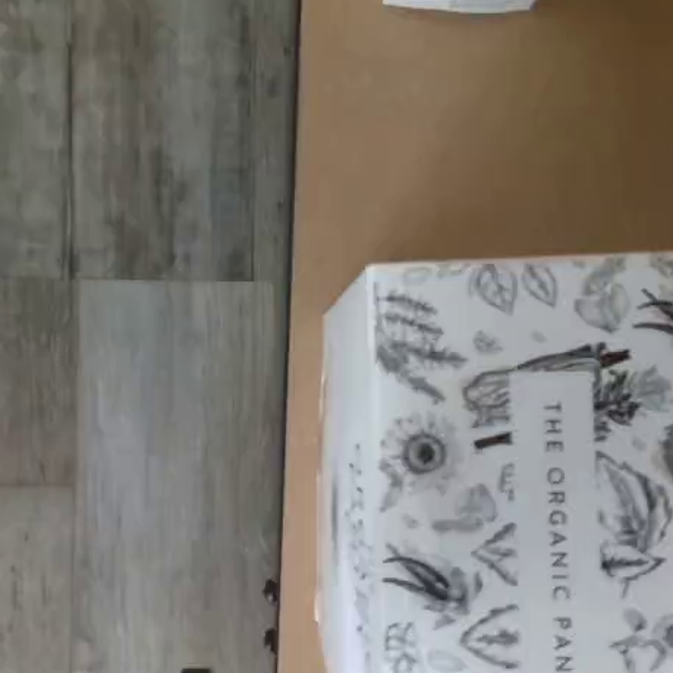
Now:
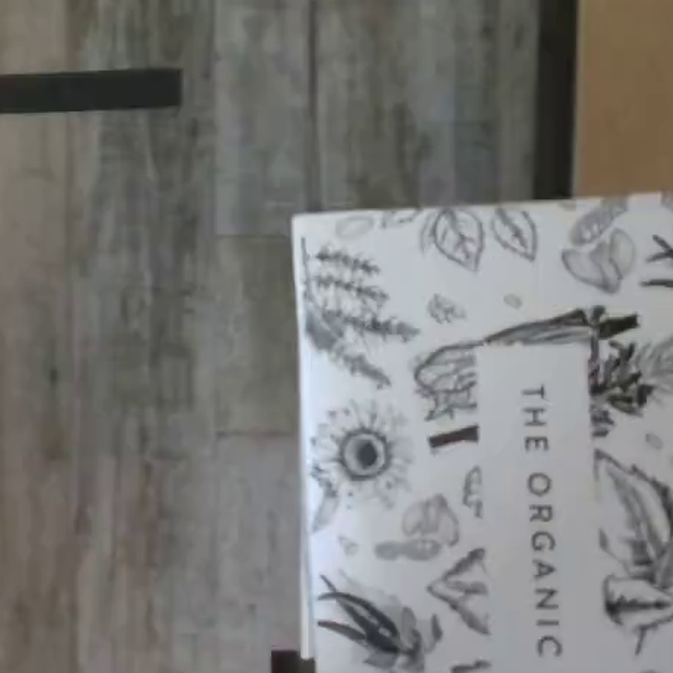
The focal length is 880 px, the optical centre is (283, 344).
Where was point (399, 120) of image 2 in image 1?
[156, 165]
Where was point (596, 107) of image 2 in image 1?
[309, 153]
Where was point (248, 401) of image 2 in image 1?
out of view
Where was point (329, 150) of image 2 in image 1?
[84, 192]
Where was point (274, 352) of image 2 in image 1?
[23, 398]
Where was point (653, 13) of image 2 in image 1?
[363, 63]
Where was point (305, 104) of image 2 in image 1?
[61, 146]
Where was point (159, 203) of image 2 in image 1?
out of view
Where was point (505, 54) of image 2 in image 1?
[260, 105]
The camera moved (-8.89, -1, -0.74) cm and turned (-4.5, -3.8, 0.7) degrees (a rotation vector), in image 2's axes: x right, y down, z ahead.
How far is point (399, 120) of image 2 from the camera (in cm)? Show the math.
In image 1: (156, 165)
Lens distortion: small
With the camera's turn undone = (156, 165) rotated by (4.5, 3.8, -0.7) degrees = (211, 95)
Shift in x = 211 - 399 = -188 px
Pixels from centre = 211 - 283 = -72 px
Depth = (focal length * move right - pixels from centre * move ahead) / shift = (880 * (-8.89) - (-72) * (-0.74)) / (-188) = (-7823.2 - 53.28) / (-188) = -7876.48 / (-188) = 41.9 cm
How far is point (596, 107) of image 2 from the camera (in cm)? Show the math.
In image 1: (309, 153)
Lens distortion: small
With the camera's turn undone = (309, 153) rotated by (4.5, 3.8, -0.7) degrees = (366, 78)
Shift in x = 366 - 596 = -230 px
Pixels from centre = 366 - 283 = 83 px
Depth = (focal length * move right - pixels from centre * move ahead) / shift = (880 * (-8.89) - 83 * (-0.74)) / (-230) = (-7823.2 - (-61.42)) / (-230) = -7761.78 / (-230) = 33.7 cm
